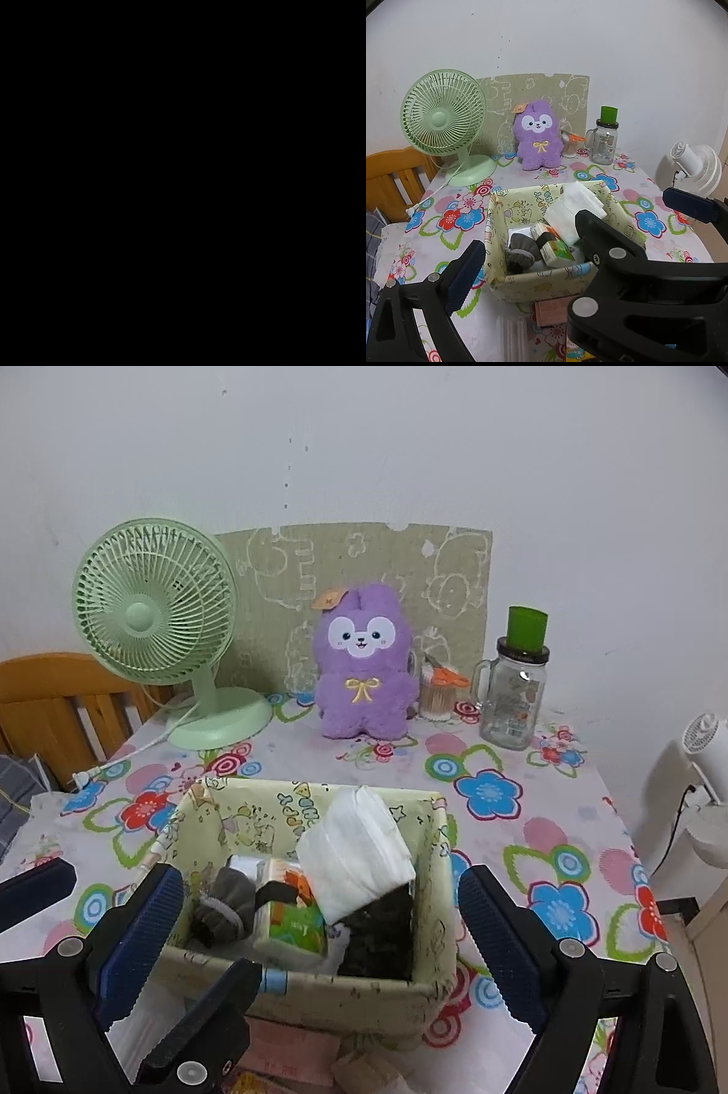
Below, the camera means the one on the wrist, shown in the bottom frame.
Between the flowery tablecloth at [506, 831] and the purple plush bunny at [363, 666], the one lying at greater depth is the purple plush bunny.
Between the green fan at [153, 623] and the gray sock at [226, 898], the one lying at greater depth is the green fan.
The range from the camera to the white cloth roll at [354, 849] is 0.243 metres.
